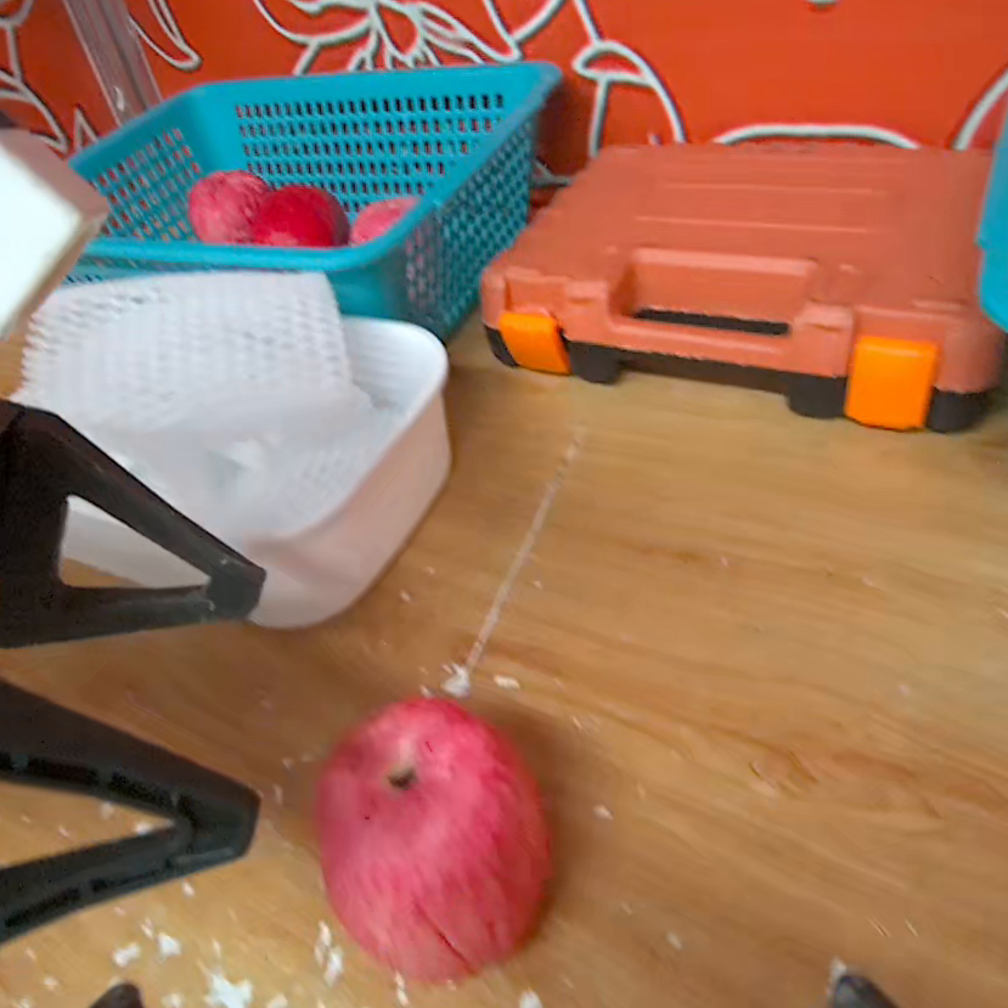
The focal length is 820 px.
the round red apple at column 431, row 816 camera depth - 9 inches
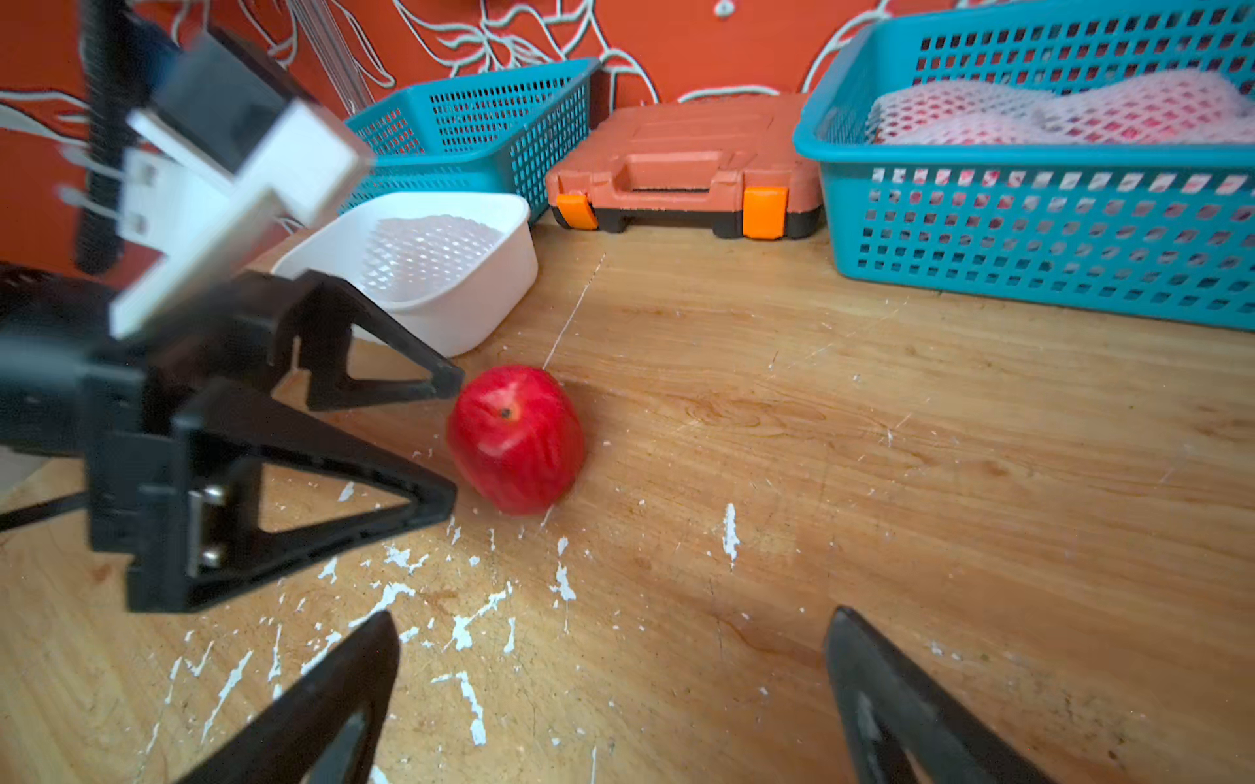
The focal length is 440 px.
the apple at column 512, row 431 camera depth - 8 inches
